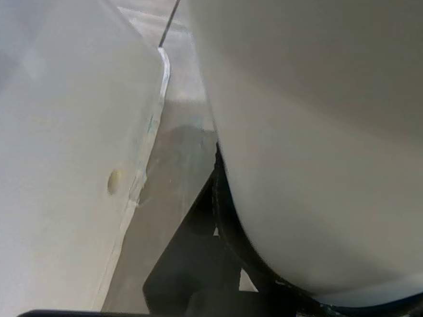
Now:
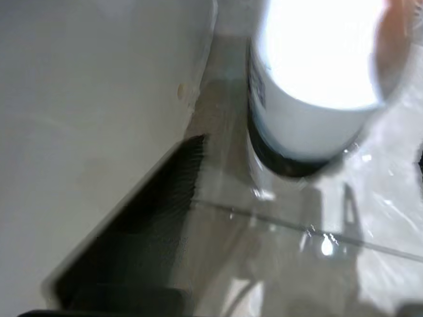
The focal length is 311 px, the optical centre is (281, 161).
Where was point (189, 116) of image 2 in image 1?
[130, 212]
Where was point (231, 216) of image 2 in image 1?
out of view
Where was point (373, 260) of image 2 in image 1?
out of view
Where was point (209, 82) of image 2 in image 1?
[159, 162]
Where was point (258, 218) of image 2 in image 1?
out of view
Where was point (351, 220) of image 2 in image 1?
out of view
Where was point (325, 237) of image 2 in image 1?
out of view
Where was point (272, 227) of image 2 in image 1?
out of view
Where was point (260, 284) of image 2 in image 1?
out of view
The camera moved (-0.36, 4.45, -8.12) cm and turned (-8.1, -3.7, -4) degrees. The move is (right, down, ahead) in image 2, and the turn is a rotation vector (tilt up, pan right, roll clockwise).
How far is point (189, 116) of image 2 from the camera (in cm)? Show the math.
Match in image 1: (130, 212)
Lens distortion: small
Without the rotation = (130, 212) rotated by (8.1, 3.7, 4) degrees = (154, 157)
Disparity in y = 157 − 116 = 41 px
Pixels from centre = 157 − 161 = -4 px
Depth = (focal length × move down − pixels from centre × move ahead) ÷ disparity = (311 × 4.45 − (-4) × (-8.12)) ÷ 41 = (1383.95 − 32.48) ÷ 41 = 1351.47 ÷ 41 = 33.0 cm
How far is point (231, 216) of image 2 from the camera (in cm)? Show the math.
Match in image 1: out of view, so can't triangulate
Depth by eye ≈ 29.9 cm
